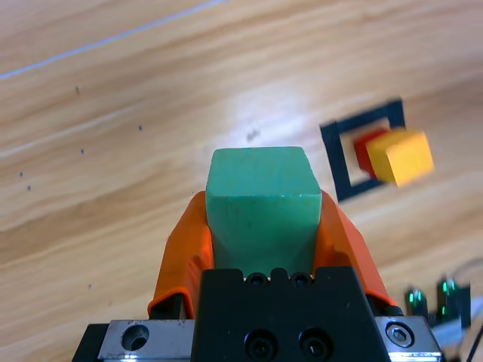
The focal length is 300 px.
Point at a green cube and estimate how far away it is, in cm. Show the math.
Pixel: (261, 198)
Endpoints: (206, 213), (320, 209)
Size in the image = √((320 − 206)² + (213 − 209)²) = 114 px
Physical size ≈ 4.0 cm
Depth = focal length × physical size ÷ size in the image = 300 × 4.0 ÷ 114 = 10.5 cm
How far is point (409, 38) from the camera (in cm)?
32.4
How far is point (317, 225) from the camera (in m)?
0.108
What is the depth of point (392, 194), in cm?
37.9
